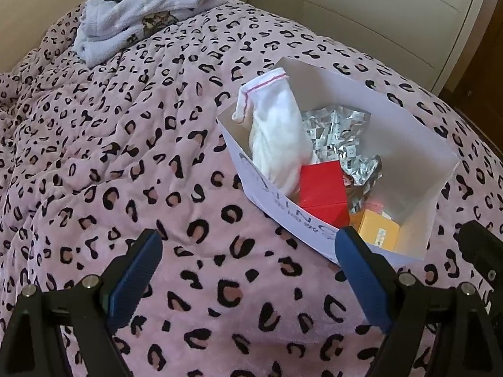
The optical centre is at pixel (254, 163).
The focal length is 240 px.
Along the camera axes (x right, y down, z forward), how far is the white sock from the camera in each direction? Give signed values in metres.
[0.023, -0.023, 0.202]

